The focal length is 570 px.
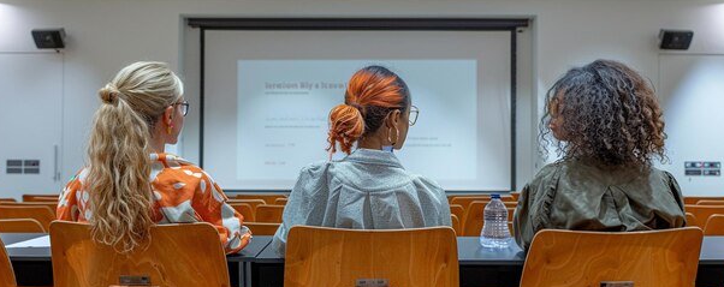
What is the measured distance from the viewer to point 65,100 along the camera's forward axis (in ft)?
21.5

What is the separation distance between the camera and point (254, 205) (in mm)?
3509

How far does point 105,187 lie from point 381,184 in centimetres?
66

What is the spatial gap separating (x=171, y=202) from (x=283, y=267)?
1.04ft

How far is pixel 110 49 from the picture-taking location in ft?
21.3

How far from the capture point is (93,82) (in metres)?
6.54

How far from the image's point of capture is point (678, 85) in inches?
256

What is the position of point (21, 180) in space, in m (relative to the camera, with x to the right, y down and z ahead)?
(-3.94, 0.43, 6.57)

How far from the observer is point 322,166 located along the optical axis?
4.78 feet

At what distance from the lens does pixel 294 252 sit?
4.09ft

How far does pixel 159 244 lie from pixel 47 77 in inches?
245

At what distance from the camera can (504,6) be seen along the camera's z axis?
21.1 ft

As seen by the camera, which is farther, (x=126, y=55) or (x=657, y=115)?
(x=126, y=55)

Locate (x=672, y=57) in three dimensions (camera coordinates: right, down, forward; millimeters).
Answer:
(3537, -985, 6463)

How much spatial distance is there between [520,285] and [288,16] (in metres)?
5.64

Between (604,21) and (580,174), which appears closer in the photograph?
(580,174)

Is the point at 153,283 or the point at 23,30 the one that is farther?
the point at 23,30

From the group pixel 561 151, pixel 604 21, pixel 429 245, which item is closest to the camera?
pixel 429 245

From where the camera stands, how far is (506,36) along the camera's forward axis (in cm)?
662

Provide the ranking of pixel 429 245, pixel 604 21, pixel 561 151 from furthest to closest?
pixel 604 21 > pixel 561 151 > pixel 429 245

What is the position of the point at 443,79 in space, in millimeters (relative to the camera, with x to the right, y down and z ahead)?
(943, -740, 6600)

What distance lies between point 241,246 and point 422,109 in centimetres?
533

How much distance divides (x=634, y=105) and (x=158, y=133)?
1.22m
